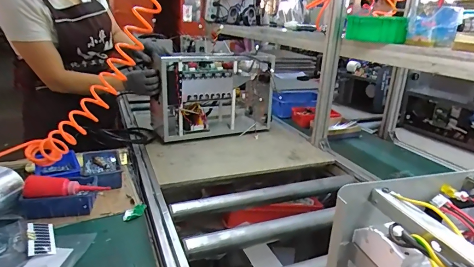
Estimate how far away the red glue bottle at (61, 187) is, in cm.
71.7
